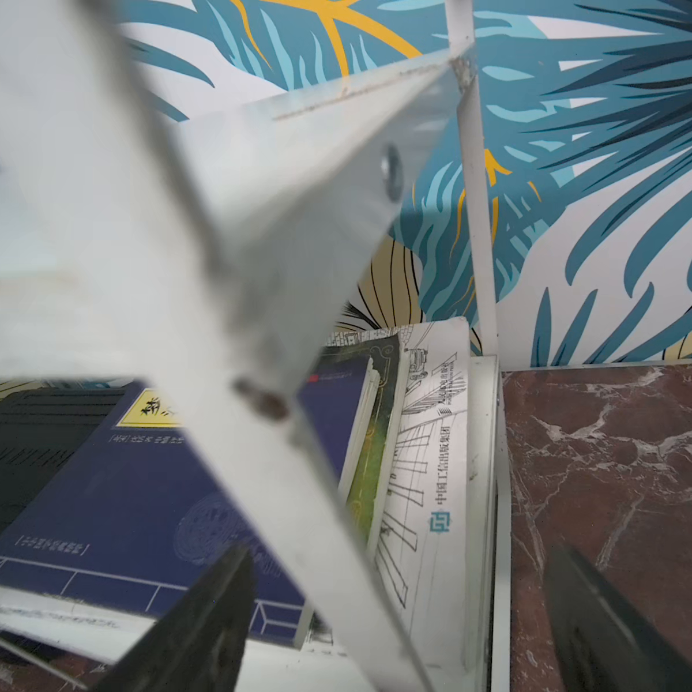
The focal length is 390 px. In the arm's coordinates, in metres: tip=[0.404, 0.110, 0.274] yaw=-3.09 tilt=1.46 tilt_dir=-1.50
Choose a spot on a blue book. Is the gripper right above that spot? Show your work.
Blue book: at (131, 520)
Spot straight below the gripper: (399, 561)
Error right in the picture ≈ -0.149 m
Error up in the picture ≈ 0.065 m
Picture right, in the arm's axes = (cos(yaw), sin(yaw)) = (cos(-3.09), sin(-3.09)) = (-0.999, -0.052)
Picture up, in the arm's axes = (-sin(yaw), cos(yaw)) = (0.052, -0.999)
Move = error right · picture right + error up · picture up = -0.149 · (-0.999, -0.052) + 0.065 · (0.052, -0.999) = (0.152, -0.057) m
Goal = tip + move = (0.404, 0.110) + (0.152, -0.057) = (0.556, 0.053) m
Distance to move = √(0.152² + (-0.057)²) = 0.162 m
Lined up (within 0.02 m)? 0.162 ≥ 0.02, so no
